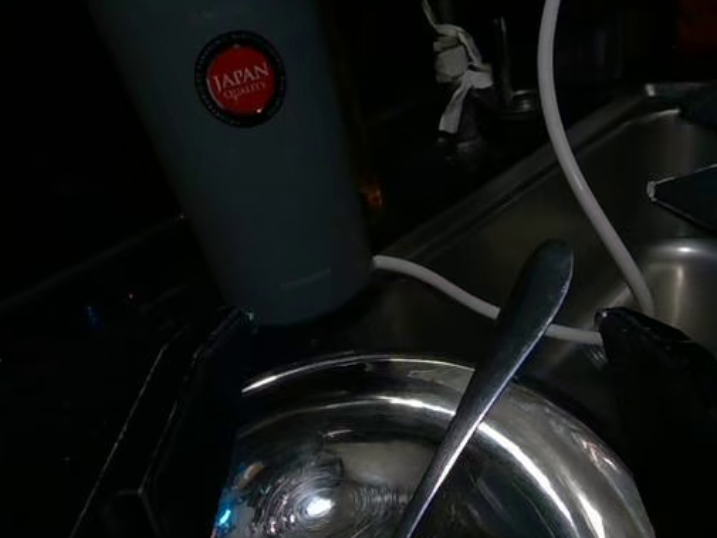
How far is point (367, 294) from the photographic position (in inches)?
17.60

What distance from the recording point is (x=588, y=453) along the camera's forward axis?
162 mm

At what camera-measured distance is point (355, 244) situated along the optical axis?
15.65 inches

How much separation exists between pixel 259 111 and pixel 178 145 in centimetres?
5.2

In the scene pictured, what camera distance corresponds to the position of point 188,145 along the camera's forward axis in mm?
328

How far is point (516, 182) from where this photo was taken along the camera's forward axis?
1.805 feet

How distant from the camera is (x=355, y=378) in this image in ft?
0.67

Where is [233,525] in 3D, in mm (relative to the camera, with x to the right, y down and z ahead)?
(-39, 80, 180)

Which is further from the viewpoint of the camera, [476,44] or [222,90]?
[476,44]

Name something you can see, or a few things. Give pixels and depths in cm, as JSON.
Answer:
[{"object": "bowl", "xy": [462, 518], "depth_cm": 17.1}, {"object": "spoon", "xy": [490, 389], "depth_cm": 15.9}]

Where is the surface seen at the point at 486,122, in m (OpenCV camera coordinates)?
(0.137, -0.158, 0.609)

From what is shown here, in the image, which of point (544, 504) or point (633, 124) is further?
point (633, 124)

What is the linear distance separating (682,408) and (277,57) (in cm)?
28.4

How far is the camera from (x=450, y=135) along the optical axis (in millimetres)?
581

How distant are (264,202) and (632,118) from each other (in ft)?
1.57

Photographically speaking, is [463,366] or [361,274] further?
[361,274]

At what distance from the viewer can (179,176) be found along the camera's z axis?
34.6cm

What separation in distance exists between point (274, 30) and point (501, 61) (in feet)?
0.90
